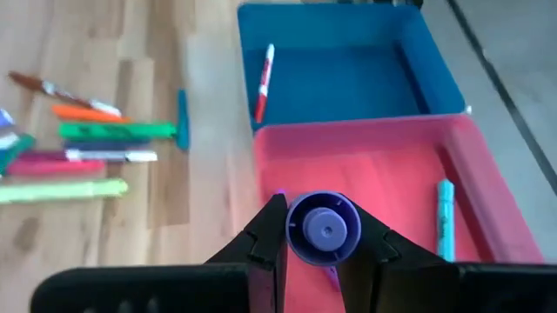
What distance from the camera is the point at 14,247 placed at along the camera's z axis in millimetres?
263

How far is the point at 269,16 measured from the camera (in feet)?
1.214

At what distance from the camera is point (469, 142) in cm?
32.6

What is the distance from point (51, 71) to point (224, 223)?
293 millimetres

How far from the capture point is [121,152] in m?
0.311

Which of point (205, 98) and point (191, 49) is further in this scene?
point (191, 49)

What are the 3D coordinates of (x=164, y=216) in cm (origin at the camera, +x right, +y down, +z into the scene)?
(-12.5, 6.3, 29.4)

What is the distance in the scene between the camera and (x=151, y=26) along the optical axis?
1.322ft

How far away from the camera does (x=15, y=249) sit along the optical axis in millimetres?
263

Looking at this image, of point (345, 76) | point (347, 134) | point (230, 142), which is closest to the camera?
point (347, 134)

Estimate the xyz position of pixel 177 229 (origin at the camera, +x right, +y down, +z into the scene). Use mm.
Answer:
(-110, 75, 290)

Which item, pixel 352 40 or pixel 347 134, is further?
pixel 352 40

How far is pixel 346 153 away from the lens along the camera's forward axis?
351 millimetres

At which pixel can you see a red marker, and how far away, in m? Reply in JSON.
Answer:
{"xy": [264, 82], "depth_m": 0.370}

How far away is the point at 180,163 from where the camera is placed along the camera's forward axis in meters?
0.321

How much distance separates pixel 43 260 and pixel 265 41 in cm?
35.9

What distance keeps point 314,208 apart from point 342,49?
1.317 ft

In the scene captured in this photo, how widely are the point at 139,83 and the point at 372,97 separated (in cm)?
31.4

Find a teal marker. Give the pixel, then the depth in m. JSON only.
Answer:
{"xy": [446, 220], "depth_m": 0.314}
